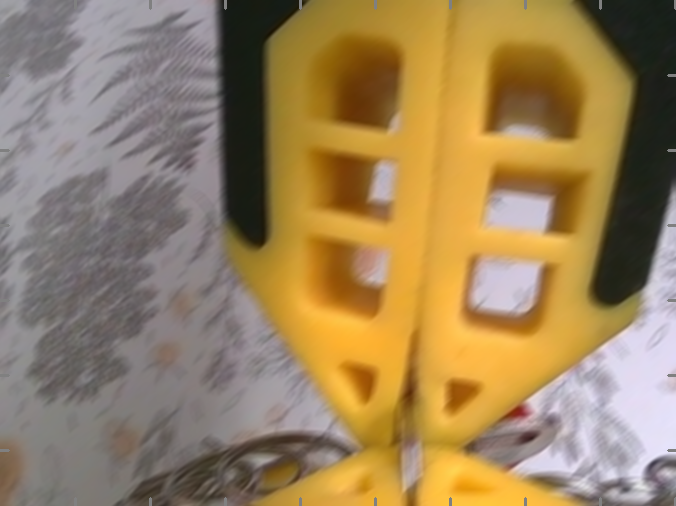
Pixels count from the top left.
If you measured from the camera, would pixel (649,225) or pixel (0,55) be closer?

pixel (649,225)

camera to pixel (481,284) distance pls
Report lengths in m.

0.353 meters

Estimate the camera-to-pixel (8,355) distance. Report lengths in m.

0.404 meters

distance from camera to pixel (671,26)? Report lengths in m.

0.068 meters

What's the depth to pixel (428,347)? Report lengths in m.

0.088 meters

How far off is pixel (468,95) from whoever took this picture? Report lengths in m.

0.075 meters

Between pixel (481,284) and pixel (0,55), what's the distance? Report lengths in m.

0.418 meters

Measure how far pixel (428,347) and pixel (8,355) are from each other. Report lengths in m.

0.371 meters

